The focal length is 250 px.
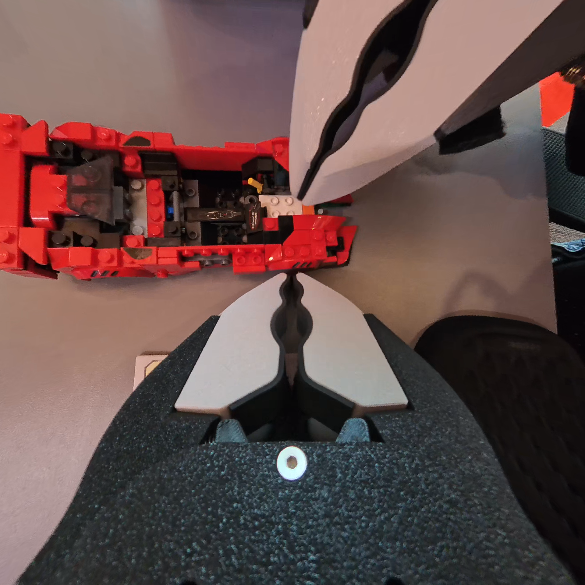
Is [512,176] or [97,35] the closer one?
[97,35]

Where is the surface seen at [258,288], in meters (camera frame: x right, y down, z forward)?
(-0.015, -0.002, 0.112)

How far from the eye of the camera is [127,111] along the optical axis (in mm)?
141

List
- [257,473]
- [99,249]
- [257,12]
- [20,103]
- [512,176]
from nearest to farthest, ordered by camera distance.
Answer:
[257,473] → [99,249] → [20,103] → [257,12] → [512,176]

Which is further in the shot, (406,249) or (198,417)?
(406,249)

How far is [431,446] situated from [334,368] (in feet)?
0.10

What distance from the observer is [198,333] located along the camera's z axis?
8.9cm

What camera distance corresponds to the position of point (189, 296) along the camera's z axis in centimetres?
13.5

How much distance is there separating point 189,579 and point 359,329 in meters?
0.07

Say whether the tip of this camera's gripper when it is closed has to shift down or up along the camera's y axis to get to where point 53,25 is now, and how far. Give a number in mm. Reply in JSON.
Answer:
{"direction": "up", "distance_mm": 143}

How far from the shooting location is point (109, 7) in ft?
0.48

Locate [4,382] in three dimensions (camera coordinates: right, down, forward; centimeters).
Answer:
(-13.4, 4.2, 11.4)

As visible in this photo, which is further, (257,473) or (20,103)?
(20,103)

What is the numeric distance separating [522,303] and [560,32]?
16.7cm

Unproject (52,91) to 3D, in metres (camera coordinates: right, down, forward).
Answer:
(-0.132, -0.110, 0.135)

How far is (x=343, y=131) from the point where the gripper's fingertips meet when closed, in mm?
101

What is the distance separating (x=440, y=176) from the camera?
17.9 cm

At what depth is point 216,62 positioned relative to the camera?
15.6 cm

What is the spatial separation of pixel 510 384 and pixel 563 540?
87 mm

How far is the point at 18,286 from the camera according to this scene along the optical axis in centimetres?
12.0

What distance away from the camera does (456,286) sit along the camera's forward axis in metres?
0.17

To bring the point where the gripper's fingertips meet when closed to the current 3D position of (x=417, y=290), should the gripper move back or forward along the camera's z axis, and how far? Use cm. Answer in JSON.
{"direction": "forward", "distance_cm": 1.9}

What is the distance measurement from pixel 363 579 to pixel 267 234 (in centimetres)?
11.5

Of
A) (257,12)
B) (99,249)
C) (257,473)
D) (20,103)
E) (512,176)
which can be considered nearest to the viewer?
(257,473)

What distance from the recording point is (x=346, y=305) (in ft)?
0.33

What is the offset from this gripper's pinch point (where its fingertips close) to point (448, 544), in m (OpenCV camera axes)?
(0.025, 0.049, -0.105)

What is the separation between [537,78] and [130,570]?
144 millimetres
